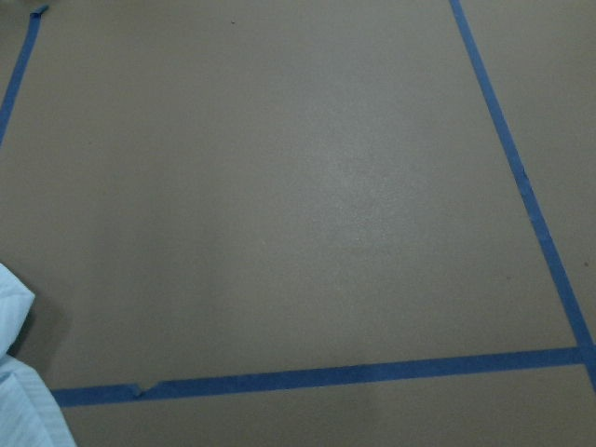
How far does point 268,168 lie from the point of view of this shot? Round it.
About 32 cm.

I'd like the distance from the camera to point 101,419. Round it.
That's 23 cm.

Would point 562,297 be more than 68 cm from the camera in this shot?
No.

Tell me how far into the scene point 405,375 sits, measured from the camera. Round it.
Approximately 25 cm.

